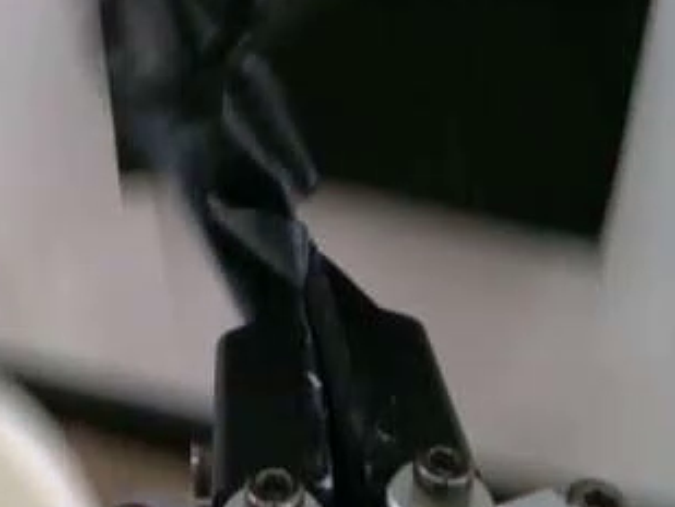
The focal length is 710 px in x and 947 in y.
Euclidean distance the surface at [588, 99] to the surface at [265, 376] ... 32 centimeters
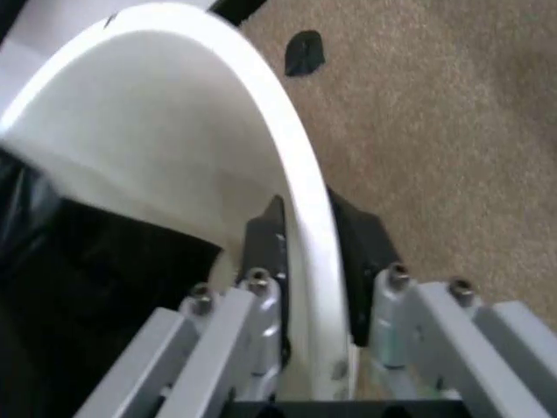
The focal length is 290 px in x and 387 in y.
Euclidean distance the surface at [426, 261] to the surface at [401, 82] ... 17 centimeters
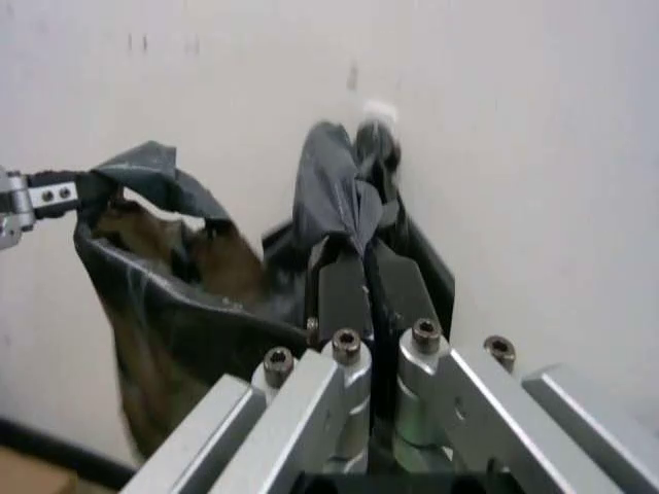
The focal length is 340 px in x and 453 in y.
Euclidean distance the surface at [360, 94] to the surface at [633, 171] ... 39 centimeters
